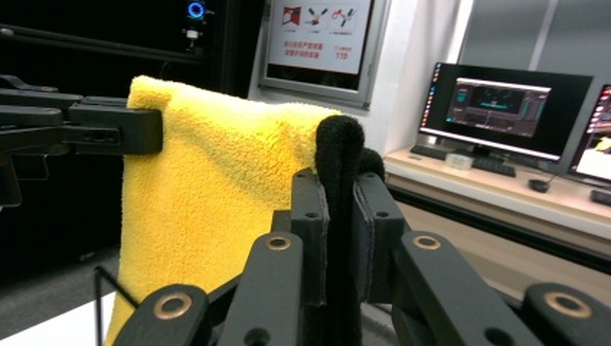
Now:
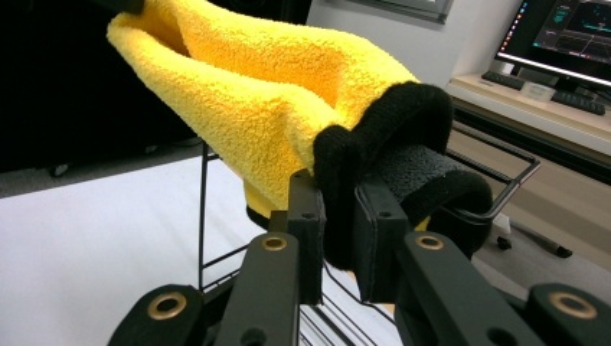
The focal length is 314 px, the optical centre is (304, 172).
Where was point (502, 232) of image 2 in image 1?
hidden
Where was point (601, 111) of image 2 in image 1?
[513, 173]
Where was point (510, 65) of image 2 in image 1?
[433, 138]
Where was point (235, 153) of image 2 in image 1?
moved
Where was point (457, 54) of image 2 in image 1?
[385, 135]
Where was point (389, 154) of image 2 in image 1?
moved
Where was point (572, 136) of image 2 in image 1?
[495, 200]
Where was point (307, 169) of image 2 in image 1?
moved
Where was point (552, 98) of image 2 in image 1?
[472, 165]
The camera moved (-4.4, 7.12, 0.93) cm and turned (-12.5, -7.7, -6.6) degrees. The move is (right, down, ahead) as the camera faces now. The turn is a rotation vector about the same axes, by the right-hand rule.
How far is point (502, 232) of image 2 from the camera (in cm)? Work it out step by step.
Same point in image 1: hidden, so can't triangulate
Estimated depth ≈ 156.2 cm
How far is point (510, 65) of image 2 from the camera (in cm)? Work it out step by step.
Same point in image 1: (433, 138)
Lens distortion: small
Corrected for the turn = (433, 138) rotated by (12.5, 7.7, 6.6) degrees = (501, 81)
Shift in y = 81 - 65 = 16 px
Pixels from centre = 81 - 172 = -91 px
Depth = (focal length * move down - pixels from centre * move ahead) / shift = (314 * 7.12 - (-91) * 0.93) / 16 = (2235.68 - (-84.63)) / 16 = 2320.31 / 16 = 145.0 cm
